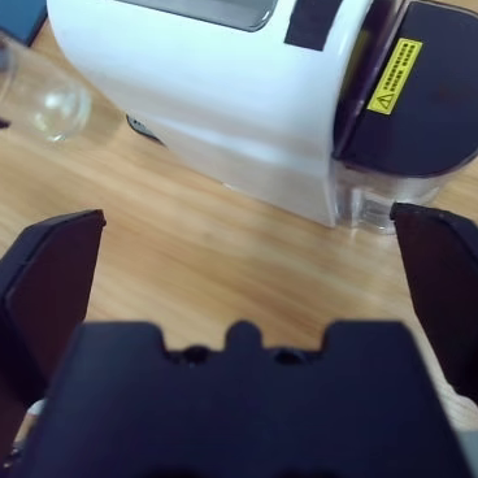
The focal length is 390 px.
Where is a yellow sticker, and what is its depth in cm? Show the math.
Location: (396, 77)
Edge pixels: (378, 112), (411, 40)
Apparent size = √((411 - 378)² + (112 - 40)²) = 79 px
Physical size ≈ 4.6 cm
Depth = focal length × physical size / apparent size = 390 × 4.6 / 79 = 22.7 cm
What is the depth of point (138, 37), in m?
0.214
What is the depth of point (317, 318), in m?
0.354
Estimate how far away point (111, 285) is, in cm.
41.6
